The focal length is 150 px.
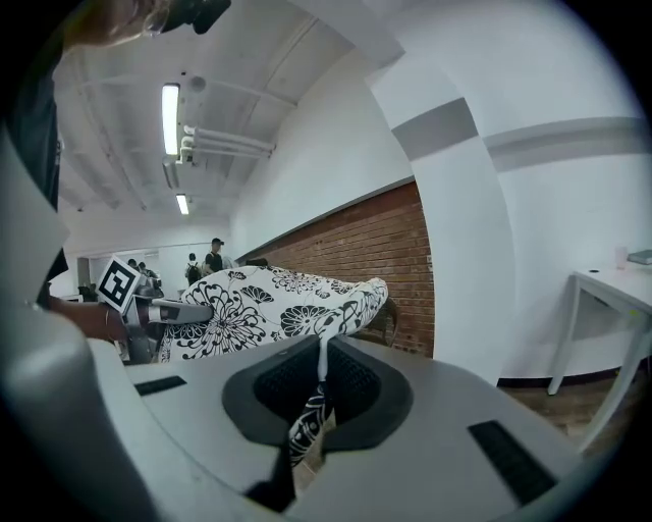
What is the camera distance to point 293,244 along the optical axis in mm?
2112

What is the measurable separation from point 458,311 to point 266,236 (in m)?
2.58

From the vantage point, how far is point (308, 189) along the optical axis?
5.022ft

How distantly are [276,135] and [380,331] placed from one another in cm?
292.7

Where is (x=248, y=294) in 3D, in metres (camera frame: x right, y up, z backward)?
(-0.150, -0.068, -0.278)

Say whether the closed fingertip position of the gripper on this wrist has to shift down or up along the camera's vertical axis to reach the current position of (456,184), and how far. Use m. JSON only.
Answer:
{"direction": "up", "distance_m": 0.425}

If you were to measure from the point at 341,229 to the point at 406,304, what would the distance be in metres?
0.86

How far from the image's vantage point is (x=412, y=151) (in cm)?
68.8

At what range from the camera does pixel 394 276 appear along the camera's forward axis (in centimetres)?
109.8

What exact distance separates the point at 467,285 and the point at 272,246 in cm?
265.4

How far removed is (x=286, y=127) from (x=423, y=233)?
7.317 feet

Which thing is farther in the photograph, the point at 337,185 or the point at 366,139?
the point at 337,185

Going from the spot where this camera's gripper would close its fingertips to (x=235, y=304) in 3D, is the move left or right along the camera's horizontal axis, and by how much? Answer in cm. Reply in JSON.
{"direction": "left", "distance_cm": 15.9}

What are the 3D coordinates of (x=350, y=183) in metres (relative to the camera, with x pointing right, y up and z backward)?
(0.205, 0.600, -1.133)

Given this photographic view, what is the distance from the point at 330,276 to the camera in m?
1.62

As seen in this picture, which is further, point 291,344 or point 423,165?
point 423,165

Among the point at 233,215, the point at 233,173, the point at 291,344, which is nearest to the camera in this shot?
the point at 291,344

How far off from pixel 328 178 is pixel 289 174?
0.75 meters

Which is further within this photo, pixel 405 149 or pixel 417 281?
pixel 417 281

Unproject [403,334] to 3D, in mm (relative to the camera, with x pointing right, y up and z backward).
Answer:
(619, -594, -1060)

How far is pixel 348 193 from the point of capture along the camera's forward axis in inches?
45.76

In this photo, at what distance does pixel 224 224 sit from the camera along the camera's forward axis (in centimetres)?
462.5

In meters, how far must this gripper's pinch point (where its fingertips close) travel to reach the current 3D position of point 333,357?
0.02

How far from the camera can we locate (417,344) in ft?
3.22

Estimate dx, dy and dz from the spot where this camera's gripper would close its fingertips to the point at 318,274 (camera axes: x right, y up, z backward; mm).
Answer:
(-70, -129, -1675)

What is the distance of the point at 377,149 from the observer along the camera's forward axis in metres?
0.92

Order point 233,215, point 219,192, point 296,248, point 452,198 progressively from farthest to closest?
point 233,215 > point 219,192 > point 296,248 > point 452,198
